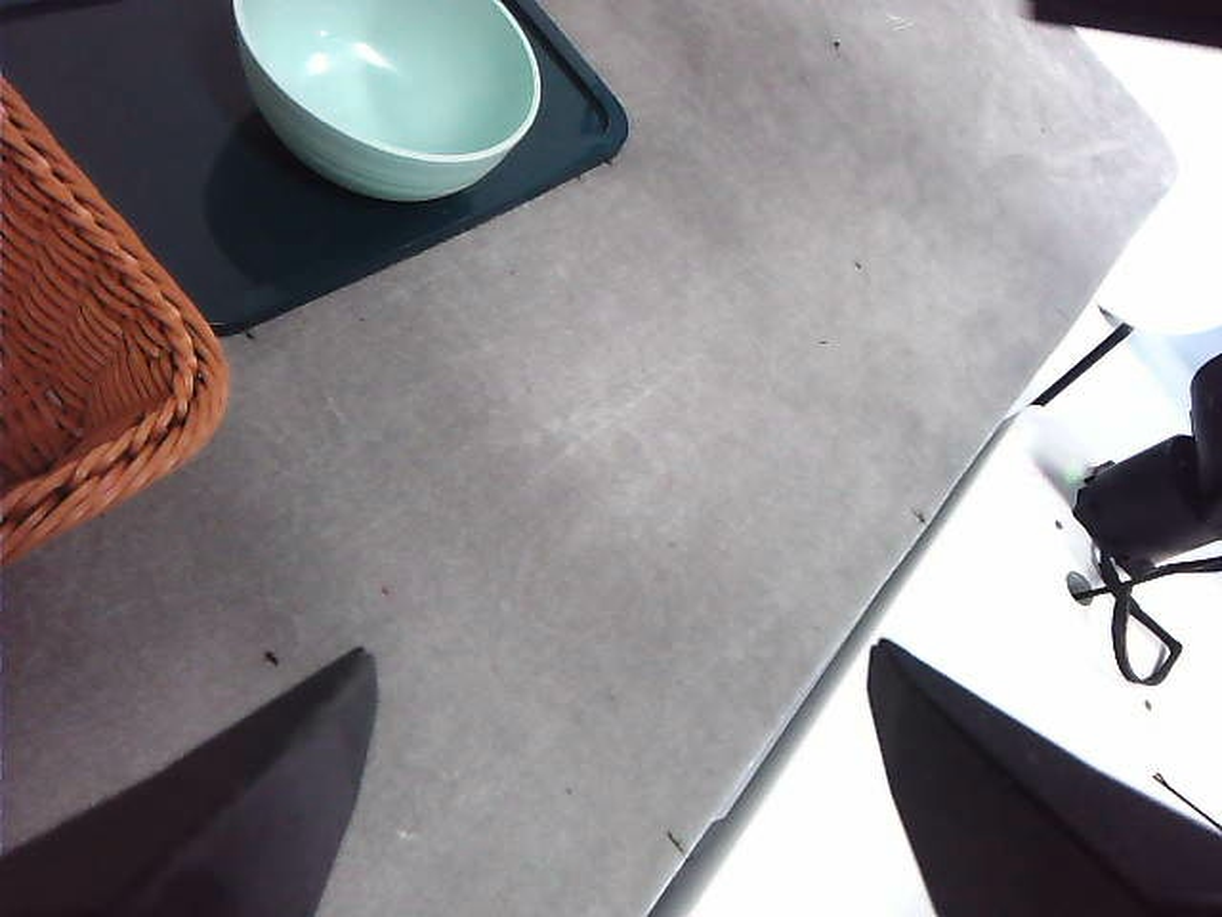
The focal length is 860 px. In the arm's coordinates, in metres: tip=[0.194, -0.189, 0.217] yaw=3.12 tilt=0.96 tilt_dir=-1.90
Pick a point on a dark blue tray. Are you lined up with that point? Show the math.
Dark blue tray: at (138, 85)
Spot straight below the gripper: (386, 847)
Offset right in the picture ≈ -0.141 m
Offset up in the picture ≈ 0.269 m
Picture right, in the arm's axes = (cos(yaw), sin(yaw)) = (cos(3.12), sin(3.12)) = (-1.000, 0.022)
Picture up, in the arm's axes = (-sin(yaw), cos(yaw)) = (-0.022, -1.000)
Move = offset right × picture right + offset up × picture up = -0.141 × (-1.000, 0.022) + 0.269 × (-0.022, -1.000) = (0.135, -0.272) m
New position = tip + move = (0.194, -0.189) + (0.135, -0.272) = (0.329, -0.461) m
Distance to move = √(0.135² + (-0.272)²) = 0.304 m
Lined up (within 0.02 m)? 0.304 ≥ 0.02, so no
